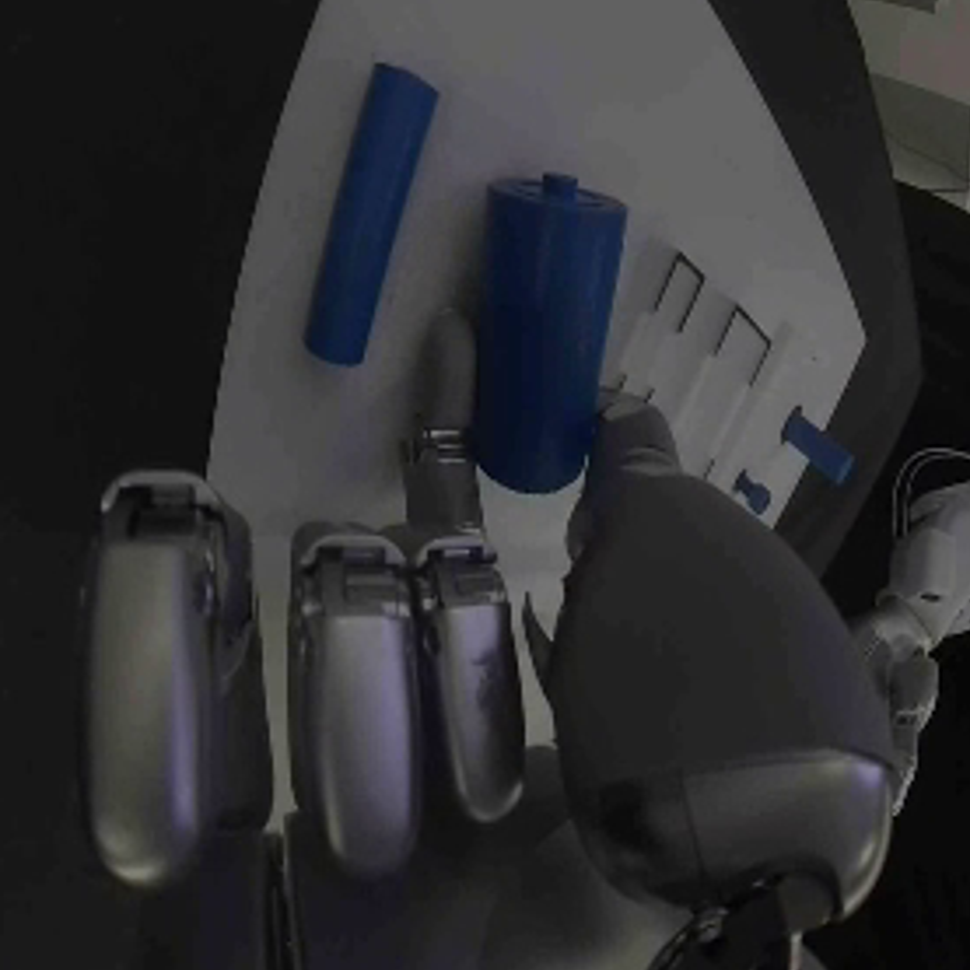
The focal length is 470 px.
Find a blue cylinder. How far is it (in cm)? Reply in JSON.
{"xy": [551, 250], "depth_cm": 9.6}
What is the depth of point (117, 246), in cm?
7.3
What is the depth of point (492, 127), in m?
0.105
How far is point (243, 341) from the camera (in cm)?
9.5
